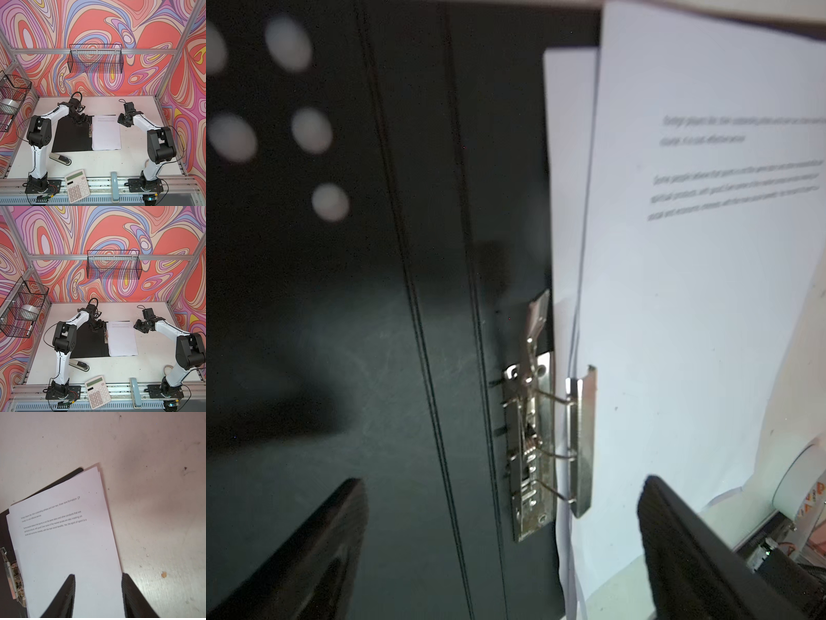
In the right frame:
How far does the folder @ (267, 322) sit to either side of the jaws, in cm? Positive means right. -> -5.6
How deep is the folder @ (267, 322) relative to the fingertips, in the gripper's pointing direction, in cm? -> 1.4
